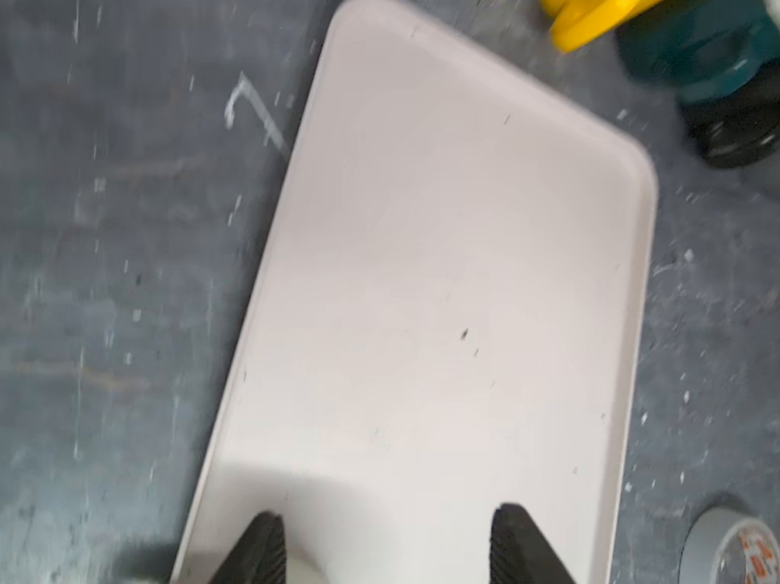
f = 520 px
Input: Which side of the image centre has room free of the teal mug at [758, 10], left or right? Return JSON.
Output: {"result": "left"}
Input: Annotating this image, I draw a line starting at the gripper and ending at the teal mug. Does it head left or right? Return JSON.
Output: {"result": "right"}
